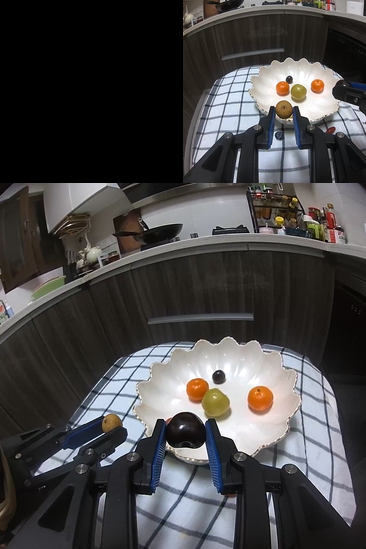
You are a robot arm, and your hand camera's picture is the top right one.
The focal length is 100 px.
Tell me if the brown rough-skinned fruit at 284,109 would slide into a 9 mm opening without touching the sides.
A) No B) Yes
A
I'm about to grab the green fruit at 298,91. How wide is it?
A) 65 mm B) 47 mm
B
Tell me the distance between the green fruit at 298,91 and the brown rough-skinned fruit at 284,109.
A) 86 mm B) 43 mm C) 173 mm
C
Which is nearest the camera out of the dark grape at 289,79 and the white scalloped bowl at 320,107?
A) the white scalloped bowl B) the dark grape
A
